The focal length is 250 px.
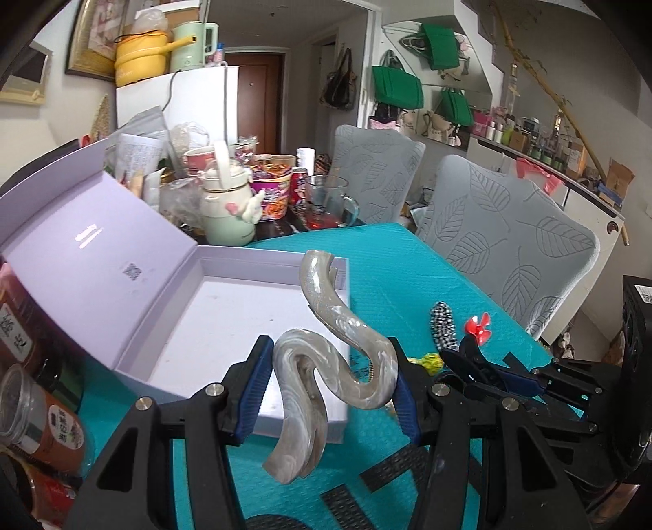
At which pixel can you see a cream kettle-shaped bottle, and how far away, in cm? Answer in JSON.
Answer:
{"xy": [228, 211], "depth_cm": 38.3}

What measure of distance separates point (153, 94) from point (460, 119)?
2.369 metres

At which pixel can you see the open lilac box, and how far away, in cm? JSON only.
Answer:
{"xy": [228, 326], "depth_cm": 29.2}

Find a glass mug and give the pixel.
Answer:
[330,203]

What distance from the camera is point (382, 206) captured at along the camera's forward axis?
78.2cm

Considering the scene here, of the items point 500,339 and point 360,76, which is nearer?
point 500,339

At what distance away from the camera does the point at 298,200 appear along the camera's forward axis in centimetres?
62.1

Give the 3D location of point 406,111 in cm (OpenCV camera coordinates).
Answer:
(67.4, -135.6, 165.7)

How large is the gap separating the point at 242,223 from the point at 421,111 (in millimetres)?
2272

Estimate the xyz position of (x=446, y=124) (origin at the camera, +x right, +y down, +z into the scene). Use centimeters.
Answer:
(117.3, -146.2, 188.7)

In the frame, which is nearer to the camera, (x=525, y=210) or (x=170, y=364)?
(x=170, y=364)

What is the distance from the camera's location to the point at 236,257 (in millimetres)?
343

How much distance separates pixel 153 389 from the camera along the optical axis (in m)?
0.167

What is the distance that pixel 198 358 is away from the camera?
25.0cm

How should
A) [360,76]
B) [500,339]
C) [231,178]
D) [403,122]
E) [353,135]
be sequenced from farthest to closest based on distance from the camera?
[403,122]
[360,76]
[353,135]
[231,178]
[500,339]

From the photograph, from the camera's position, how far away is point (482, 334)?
0.285 metres

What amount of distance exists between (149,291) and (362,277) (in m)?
0.303

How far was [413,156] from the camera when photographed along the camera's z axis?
0.659 metres

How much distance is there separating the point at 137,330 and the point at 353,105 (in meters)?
2.151

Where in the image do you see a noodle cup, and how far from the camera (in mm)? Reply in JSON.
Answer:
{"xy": [273, 195], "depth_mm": 508}

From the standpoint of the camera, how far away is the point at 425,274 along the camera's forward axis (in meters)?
0.402
